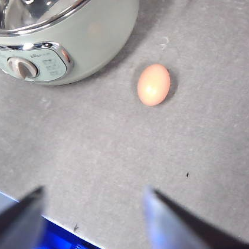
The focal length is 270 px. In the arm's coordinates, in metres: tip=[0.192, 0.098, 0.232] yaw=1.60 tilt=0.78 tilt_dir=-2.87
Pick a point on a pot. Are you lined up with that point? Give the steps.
Pot: at (91, 41)
Spot straight below the gripper: (135, 225)
Offset right in the image ≈ -0.037 m
Offset up in the image ≈ 0.218 m
Image right, in the arm's axes = (cos(yaw), sin(yaw)) = (cos(1.60), sin(1.60)) = (-0.029, 1.000)
Image up, in the arm's axes = (-sin(yaw), cos(yaw)) = (-1.000, -0.029)
Move = offset right · image right + offset up · image up = -0.037 · (-0.029, 1.000) + 0.218 · (-1.000, -0.029) = (-0.217, -0.043) m
Goal = tip + move = (0.192, 0.098) + (-0.217, -0.043) = (-0.025, 0.055) m
Distance to move = √((-0.217)² + (-0.043)²) = 0.221 m
Lined up (within 0.02 m)? 0.221 ≥ 0.02, so no
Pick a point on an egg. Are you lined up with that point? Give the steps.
Egg: at (153, 84)
Spot straight below the gripper: (135, 225)
Offset right in the image ≈ 0.037 m
Offset up in the image ≈ 0.173 m
Image right, in the arm's axes = (cos(yaw), sin(yaw)) = (cos(1.60), sin(1.60)) = (-0.029, 1.000)
Image up, in the arm's axes = (-sin(yaw), cos(yaw)) = (-1.000, -0.029)
Move = offset right · image right + offset up · image up = 0.037 · (-0.029, 1.000) + 0.173 · (-1.000, -0.029) = (-0.174, 0.032) m
Goal = tip + move = (0.192, 0.098) + (-0.174, 0.032) = (0.018, 0.130) m
Distance to move = √((-0.174)² + 0.032²) = 0.177 m
Lined up (within 0.02 m)? 0.177 ≥ 0.02, so no
